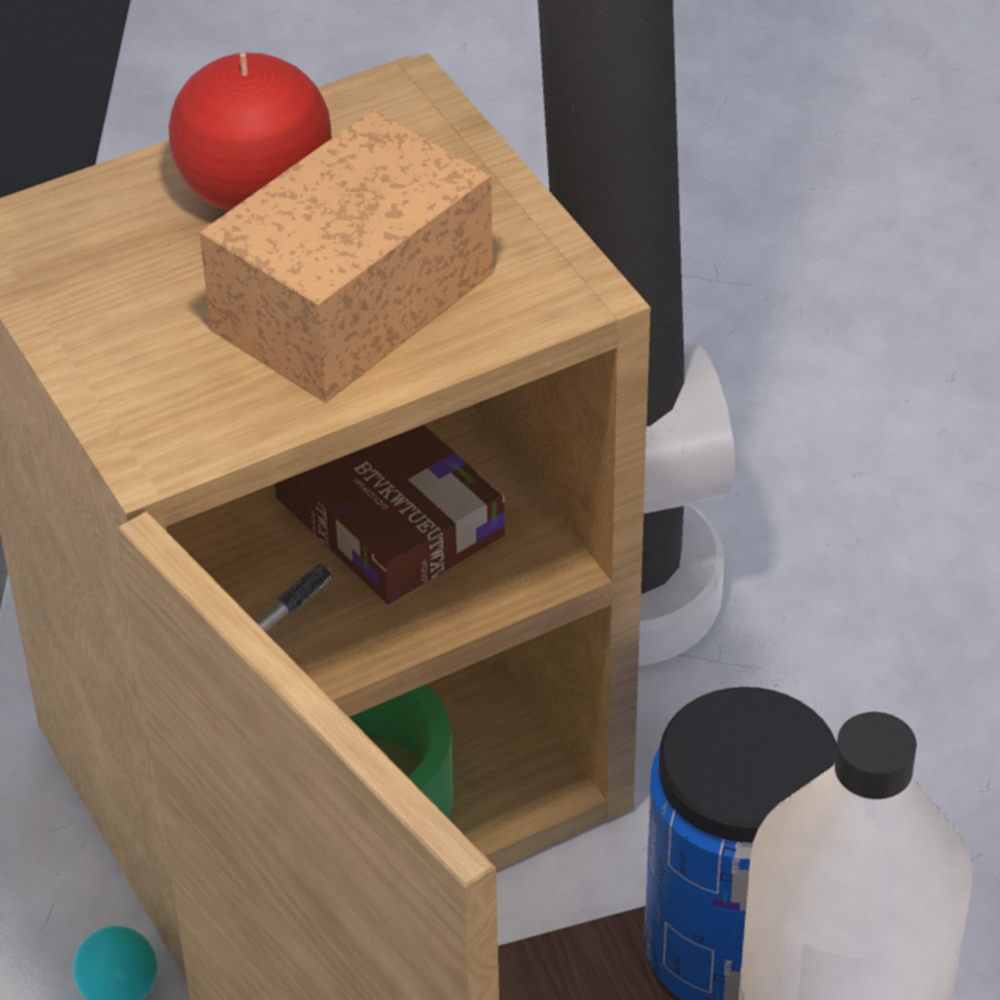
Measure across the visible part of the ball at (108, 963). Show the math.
Physical size ≈ 3.9 cm
Edges: (73, 963), (156, 963)
Apparent size = 156 - 73 = 83 px
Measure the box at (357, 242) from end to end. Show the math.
Physical size ≈ 12.2 cm
Edges: (230, 341), (464, 161)
Apparent size = sqrt((464 - 230)^2 + (341 - 161)^2) = 295 px
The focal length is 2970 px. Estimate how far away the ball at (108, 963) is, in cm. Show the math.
Depth = focal length * physical size / apparent size = 2970 * 3.9 / 83 = 139.6 cm
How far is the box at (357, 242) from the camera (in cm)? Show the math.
Depth = focal length * physical size / apparent size = 2970 * 12.2 / 295 = 122.8 cm
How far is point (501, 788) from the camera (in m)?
1.484
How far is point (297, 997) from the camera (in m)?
1.262
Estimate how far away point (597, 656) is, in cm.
141.3
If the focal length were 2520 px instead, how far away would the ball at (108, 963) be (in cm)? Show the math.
Depth = focal length * physical size / apparent size = 2520 * 3.9 / 83 = 118.4 cm
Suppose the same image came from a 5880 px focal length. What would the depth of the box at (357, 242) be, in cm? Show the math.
Depth = focal length * physical size / apparent size = 5880 * 12.2 / 295 = 243.2 cm
